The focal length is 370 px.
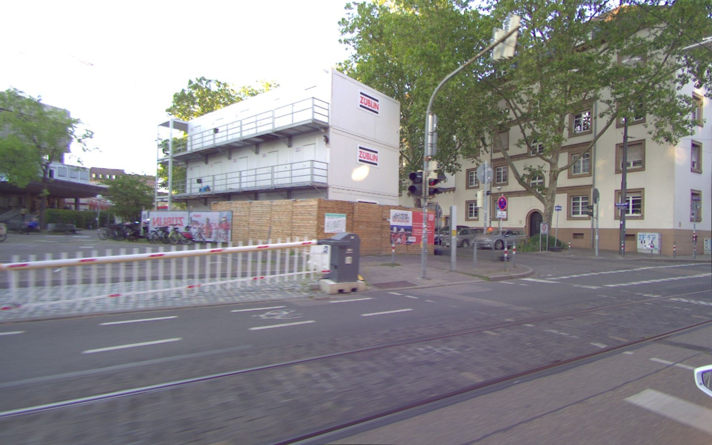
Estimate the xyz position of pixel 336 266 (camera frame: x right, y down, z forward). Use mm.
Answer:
(-560, 997, 9141)

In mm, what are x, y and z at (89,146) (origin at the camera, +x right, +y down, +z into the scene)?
(-24307, -6816, 32902)

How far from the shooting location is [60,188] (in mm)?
42626

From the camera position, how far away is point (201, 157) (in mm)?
25622

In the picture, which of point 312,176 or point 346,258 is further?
point 312,176

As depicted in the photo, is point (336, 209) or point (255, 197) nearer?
point (336, 209)

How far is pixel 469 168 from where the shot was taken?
3800 cm

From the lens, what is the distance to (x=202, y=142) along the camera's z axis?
25737 mm

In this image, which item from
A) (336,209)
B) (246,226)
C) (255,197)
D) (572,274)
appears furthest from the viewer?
(255,197)

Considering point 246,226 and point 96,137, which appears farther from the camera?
point 96,137

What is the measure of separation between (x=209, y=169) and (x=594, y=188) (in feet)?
91.7

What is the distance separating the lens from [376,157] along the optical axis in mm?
20771

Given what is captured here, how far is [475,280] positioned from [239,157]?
55.9 ft

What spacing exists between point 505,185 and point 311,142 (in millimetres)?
22228

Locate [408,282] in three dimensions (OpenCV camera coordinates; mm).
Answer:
(1435, 1567, 10493)

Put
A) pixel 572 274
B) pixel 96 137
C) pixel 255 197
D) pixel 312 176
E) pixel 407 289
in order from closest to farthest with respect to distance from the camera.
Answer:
pixel 407 289, pixel 572 274, pixel 312 176, pixel 255 197, pixel 96 137

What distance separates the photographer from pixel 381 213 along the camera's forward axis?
18681mm

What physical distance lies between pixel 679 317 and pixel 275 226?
1551cm

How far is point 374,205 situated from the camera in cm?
1831

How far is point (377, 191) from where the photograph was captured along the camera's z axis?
2092 cm

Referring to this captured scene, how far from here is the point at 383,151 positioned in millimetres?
21338

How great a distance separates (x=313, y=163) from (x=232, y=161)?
24.8ft

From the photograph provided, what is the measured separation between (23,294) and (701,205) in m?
36.4
